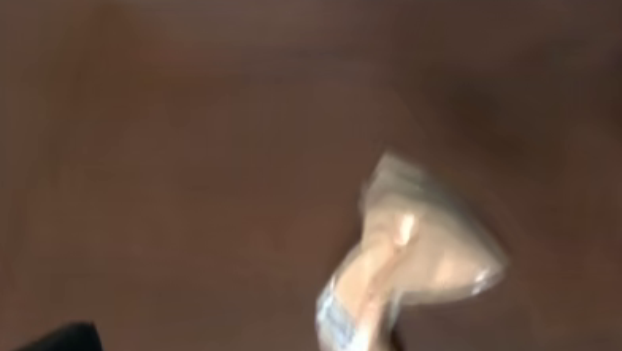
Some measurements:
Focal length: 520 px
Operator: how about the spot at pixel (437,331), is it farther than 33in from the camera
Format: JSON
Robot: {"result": false}
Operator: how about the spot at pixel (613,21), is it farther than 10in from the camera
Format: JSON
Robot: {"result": true}
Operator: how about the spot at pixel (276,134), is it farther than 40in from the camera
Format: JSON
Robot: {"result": false}
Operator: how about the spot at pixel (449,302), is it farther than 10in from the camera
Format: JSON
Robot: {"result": true}
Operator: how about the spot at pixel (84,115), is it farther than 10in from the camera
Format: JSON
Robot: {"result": true}
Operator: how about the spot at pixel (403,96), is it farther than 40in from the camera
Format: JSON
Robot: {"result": false}
